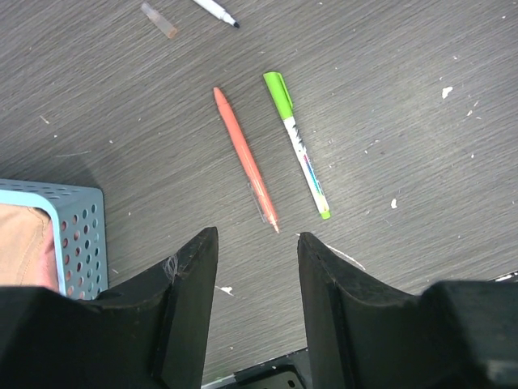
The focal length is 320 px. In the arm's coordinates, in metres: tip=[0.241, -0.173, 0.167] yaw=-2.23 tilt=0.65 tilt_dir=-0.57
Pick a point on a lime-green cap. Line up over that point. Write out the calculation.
Lime-green cap: at (273, 80)
Where the gripper would land: (267, 175)
Gap right in the image ~ 0.004 m
Gap up in the image ~ 0.084 m
Image right, in the arm's axes = (cos(yaw), sin(yaw)) = (cos(-2.23), sin(-2.23)) = (-0.612, -0.790)
Image up, in the arm's axes = (-sin(yaw), cos(yaw)) = (0.790, -0.612)
Move = gap right * image right + gap up * image up = 0.004 * (-0.612, -0.790) + 0.084 * (0.790, -0.612) = (0.064, -0.055) m
New position = tip + move = (0.241, -0.173) + (0.064, -0.055) = (0.305, -0.228) m
Distance to move = sqrt(0.064**2 + (-0.055)**2) = 0.084 m
Lined up to begin with (within 0.02 m)? 0.084 >= 0.02, so no
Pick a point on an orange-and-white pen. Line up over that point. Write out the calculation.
Orange-and-white pen: at (223, 107)
Where the gripper would land: (267, 175)
Gap right in the image ~ -0.039 m
Gap up in the image ~ 0.062 m
Image right, in the arm's axes = (cos(yaw), sin(yaw)) = (cos(-2.23), sin(-2.23)) = (-0.612, -0.790)
Image up, in the arm's axes = (-sin(yaw), cos(yaw)) = (0.790, -0.612)
Move = gap right * image right + gap up * image up = -0.039 * (-0.612, -0.790) + 0.062 * (0.790, -0.612) = (0.073, -0.007) m
New position = tip + move = (0.241, -0.173) + (0.073, -0.007) = (0.314, -0.180) m
Distance to move = sqrt(0.073**2 + (-0.007)**2) = 0.073 m
Lined up to begin with (within 0.02 m)? 0.073 >= 0.02, so no
